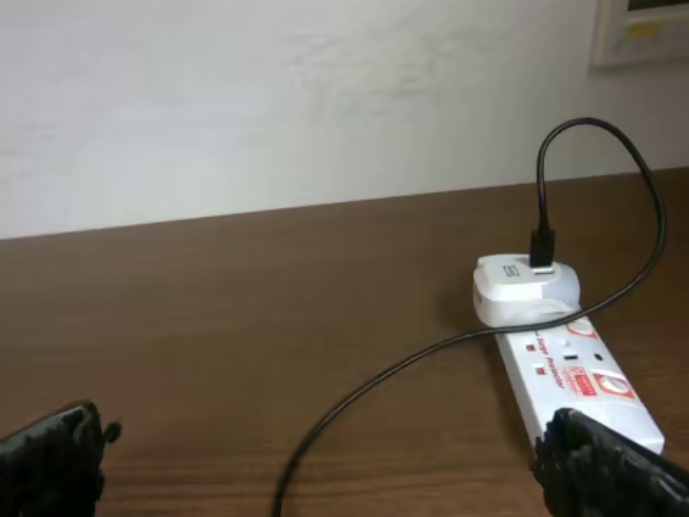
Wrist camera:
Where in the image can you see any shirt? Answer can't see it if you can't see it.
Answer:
can't see it
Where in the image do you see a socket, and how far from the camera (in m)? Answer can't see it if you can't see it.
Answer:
(579, 379), 0.291 m
